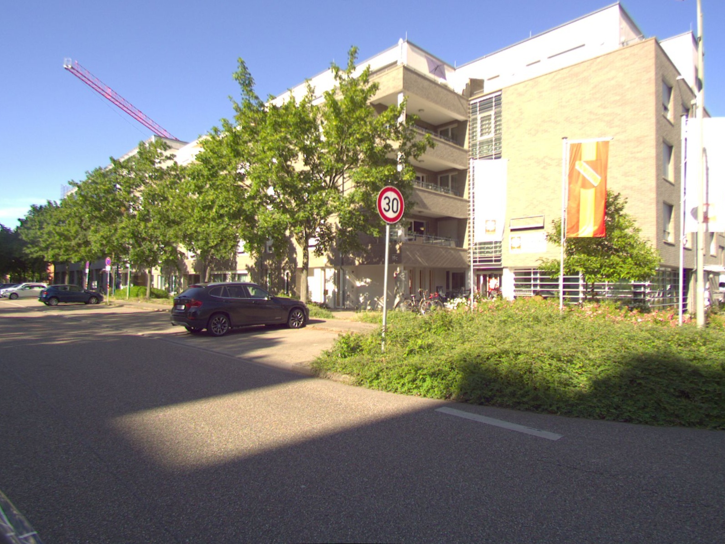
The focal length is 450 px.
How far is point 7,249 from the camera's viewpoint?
60.6 m

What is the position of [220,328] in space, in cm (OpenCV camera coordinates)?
(-408, 158, 1284)

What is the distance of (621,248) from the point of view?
1555 cm

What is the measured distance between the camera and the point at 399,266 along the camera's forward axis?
2292 centimetres

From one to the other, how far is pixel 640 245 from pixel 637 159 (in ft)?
23.7

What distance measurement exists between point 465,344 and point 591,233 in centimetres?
950

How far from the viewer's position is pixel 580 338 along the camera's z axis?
6918 millimetres

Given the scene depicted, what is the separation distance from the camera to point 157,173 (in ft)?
105

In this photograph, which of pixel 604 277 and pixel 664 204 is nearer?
pixel 604 277

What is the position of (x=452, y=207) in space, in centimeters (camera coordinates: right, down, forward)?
(511, -353, 2580)

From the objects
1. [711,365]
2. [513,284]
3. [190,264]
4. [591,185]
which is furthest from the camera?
[190,264]

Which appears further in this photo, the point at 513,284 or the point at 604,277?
the point at 513,284

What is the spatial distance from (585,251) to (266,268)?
2137 cm

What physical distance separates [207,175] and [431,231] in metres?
15.0

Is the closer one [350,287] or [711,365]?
[711,365]

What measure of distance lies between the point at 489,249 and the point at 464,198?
3.25 meters

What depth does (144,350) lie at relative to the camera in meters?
10.5

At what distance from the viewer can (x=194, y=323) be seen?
486 inches

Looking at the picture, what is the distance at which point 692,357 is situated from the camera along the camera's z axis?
19.4ft

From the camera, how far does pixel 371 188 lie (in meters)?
16.2

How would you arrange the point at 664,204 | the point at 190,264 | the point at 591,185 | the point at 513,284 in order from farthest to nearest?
1. the point at 190,264
2. the point at 513,284
3. the point at 664,204
4. the point at 591,185

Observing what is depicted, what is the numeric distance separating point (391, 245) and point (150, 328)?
11956 mm

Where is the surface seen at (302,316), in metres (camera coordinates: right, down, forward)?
(-1.98, 1.44, 14.93)
